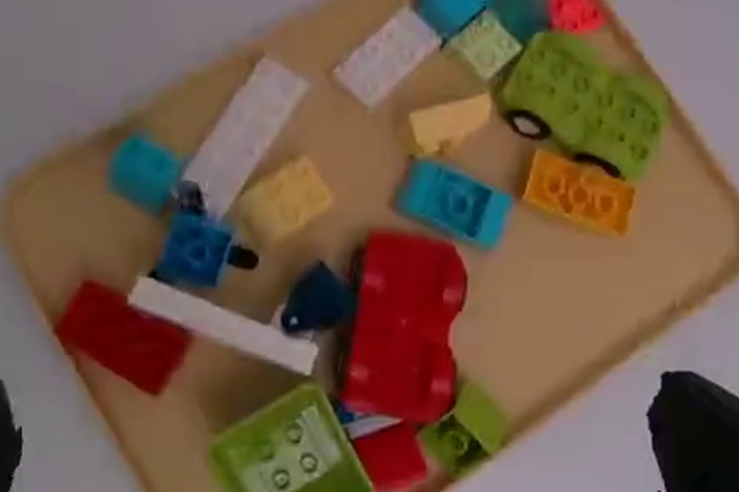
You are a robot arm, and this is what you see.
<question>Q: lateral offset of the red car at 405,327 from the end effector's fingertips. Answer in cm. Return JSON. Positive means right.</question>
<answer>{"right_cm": 3.7}</answer>
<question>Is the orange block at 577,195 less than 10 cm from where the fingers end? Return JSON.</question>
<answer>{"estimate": false}</answer>
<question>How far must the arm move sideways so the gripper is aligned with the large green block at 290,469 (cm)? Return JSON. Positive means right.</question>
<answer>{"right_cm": -2.3}</answer>
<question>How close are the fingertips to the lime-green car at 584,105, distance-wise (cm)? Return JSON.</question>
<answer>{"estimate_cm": 33.3}</answer>
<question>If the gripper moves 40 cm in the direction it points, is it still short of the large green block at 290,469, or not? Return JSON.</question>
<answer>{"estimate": false}</answer>
